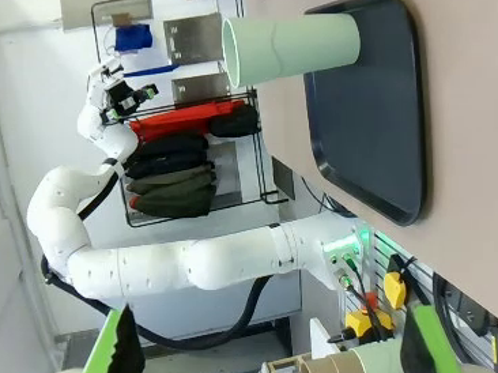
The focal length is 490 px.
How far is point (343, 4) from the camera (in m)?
0.573
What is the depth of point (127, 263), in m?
1.001
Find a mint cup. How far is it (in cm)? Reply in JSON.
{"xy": [264, 49], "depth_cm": 54.3}
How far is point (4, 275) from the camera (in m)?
3.621
